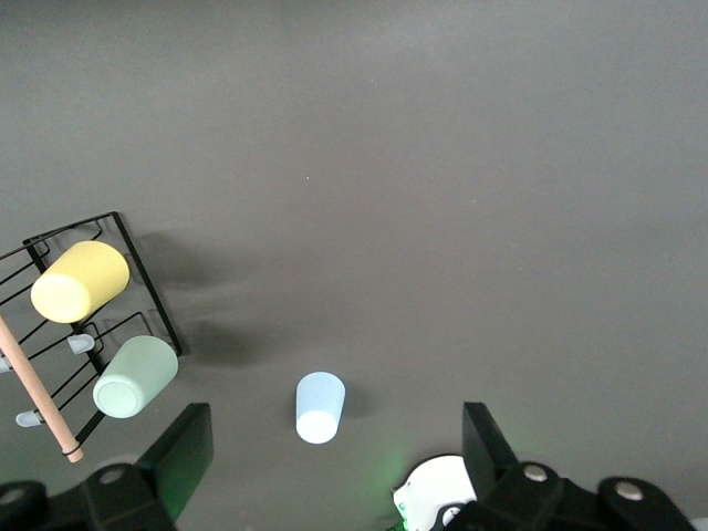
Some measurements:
From this photo, how wide is the light blue cup seen at x=320, y=407? I need it in millimetres. Answer in JSON.
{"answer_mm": 71}
Can you estimate how long the light blue cup seen at x=320, y=407 is? I need it in millimetres. Answer in JSON.
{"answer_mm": 105}
Which is further into the scene, the light blue cup seen at x=320, y=407 or the yellow cup seen at x=81, y=281? Answer in JSON.
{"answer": "light blue cup"}
Give your best guess for how wide the yellow cup seen at x=81, y=281 is. I need it in millimetres. Answer in JSON.
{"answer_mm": 65}
How long is the yellow cup seen at x=81, y=281 from one end to the other? I need it in millimetres. Answer in JSON.
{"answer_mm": 117}
In this picture, how far from the camera is the mint green cup seen at x=136, y=376? I need it in millimetres. Answer in JSON.
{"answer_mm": 486}
Please check if the mint green cup seen at x=136, y=376's width goes beyond 150 mm. Answer in JSON.
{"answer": false}
